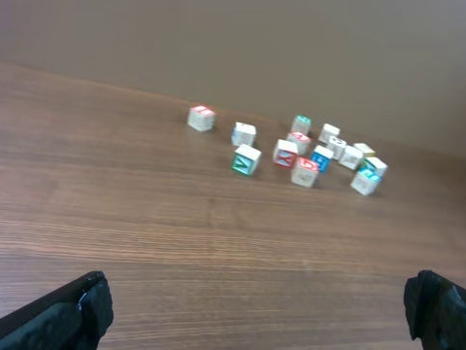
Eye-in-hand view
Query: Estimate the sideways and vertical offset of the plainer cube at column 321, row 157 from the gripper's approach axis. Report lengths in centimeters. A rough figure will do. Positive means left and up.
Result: -10, -13
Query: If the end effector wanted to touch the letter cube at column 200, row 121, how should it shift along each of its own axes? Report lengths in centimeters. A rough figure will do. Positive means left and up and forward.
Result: 10, -7, 43
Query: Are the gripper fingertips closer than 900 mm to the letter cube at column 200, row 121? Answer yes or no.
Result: Yes.
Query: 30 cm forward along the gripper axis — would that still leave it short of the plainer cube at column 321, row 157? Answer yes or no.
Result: Yes.
